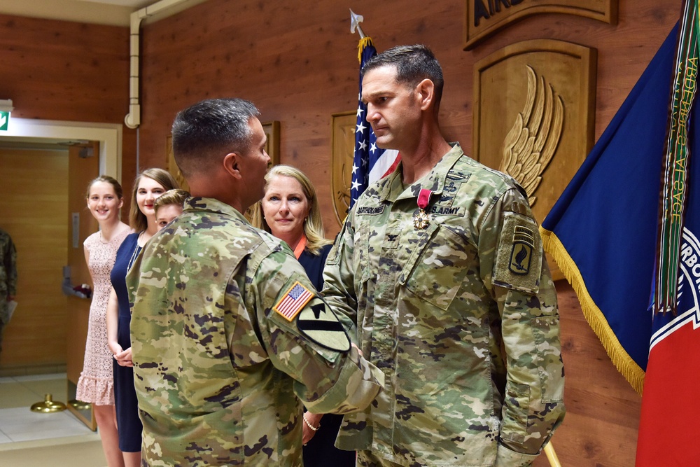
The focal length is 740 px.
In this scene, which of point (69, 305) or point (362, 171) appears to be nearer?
point (362, 171)

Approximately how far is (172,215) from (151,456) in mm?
1783

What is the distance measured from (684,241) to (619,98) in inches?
32.1

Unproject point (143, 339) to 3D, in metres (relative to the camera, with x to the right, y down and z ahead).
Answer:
(-0.44, 0.22, 1.57)

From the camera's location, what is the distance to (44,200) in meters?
7.42

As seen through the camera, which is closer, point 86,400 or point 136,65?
point 86,400

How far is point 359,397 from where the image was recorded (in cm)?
149

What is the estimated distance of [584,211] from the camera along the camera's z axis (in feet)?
8.23

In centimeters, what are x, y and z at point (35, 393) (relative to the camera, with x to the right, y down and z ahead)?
(-279, 141, 659)

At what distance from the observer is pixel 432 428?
175 centimetres

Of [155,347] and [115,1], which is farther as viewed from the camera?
[115,1]

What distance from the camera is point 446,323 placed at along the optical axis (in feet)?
5.74

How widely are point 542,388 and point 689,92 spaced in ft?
3.12

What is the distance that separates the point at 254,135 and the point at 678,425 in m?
1.38

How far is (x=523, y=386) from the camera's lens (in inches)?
64.9

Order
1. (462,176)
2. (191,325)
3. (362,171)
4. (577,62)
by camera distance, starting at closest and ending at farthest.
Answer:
(191,325)
(462,176)
(577,62)
(362,171)

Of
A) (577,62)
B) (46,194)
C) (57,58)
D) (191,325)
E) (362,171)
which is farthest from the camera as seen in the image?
(46,194)

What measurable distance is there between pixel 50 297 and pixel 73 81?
257cm

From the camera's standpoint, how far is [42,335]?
7398 mm

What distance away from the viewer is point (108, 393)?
13.0 feet

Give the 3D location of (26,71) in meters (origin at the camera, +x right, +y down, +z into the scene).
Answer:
(-2.46, -1.24, 5.66)

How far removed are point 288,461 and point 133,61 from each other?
5.05 meters

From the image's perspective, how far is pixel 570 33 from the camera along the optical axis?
2.80 m
